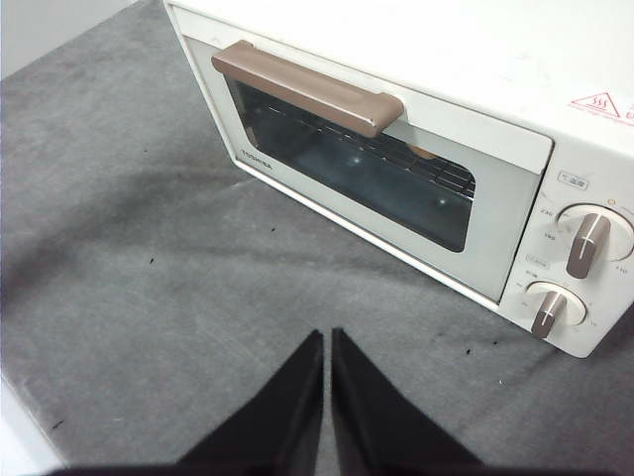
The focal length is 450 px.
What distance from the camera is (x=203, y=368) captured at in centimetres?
37.6

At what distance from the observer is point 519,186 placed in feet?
0.79

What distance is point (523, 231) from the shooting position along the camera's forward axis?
263 millimetres

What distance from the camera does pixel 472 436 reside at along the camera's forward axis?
0.32 meters

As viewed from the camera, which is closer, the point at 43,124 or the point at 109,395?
the point at 109,395

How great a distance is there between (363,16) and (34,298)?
40.5 centimetres

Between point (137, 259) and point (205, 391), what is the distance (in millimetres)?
168

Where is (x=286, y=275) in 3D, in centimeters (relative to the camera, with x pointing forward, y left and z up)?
(42.0, 3.6, -3.6)

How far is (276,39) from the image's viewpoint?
28.9cm

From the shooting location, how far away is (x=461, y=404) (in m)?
0.33

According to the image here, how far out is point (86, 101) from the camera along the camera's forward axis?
64.9 cm

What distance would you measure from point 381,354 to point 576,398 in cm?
14.2

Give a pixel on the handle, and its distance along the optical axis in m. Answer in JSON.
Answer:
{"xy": [308, 88], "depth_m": 0.268}

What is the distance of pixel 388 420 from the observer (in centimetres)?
7.7

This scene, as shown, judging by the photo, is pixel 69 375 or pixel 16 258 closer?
pixel 69 375

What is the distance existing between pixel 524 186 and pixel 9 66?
0.84 metres

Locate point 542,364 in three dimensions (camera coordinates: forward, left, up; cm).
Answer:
(34.0, -16.5, -9.7)

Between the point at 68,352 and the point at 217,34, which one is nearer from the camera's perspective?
the point at 217,34

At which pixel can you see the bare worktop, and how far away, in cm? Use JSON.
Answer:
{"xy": [150, 249], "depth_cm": 46.2}

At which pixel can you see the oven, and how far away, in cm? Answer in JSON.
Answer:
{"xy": [416, 119], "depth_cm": 25.3}
